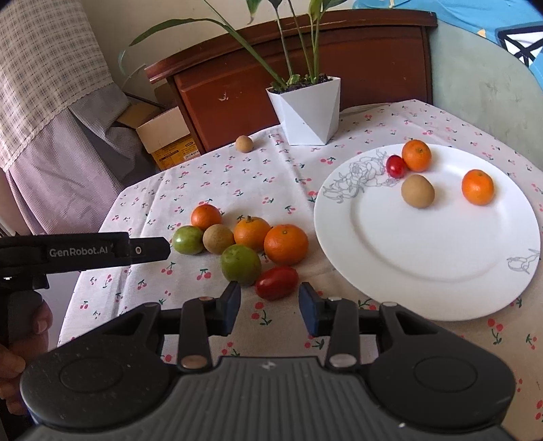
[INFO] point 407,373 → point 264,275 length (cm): 13
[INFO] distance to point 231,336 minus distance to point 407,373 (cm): 11
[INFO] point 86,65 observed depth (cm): 36
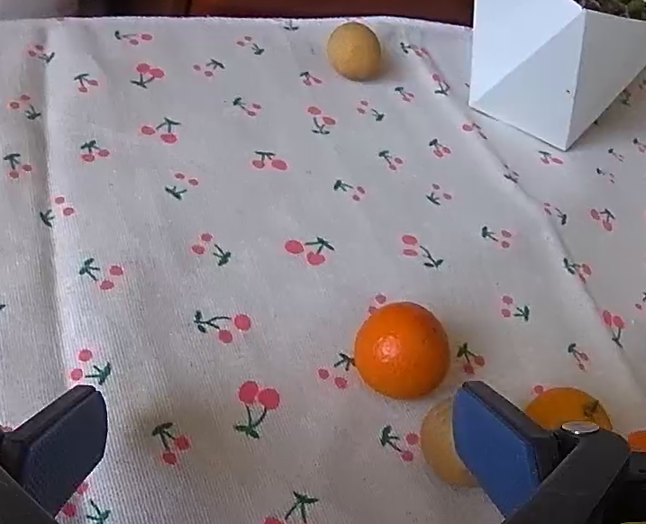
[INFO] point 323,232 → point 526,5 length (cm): 15
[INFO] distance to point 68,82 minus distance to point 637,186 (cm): -8
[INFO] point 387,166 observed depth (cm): 28
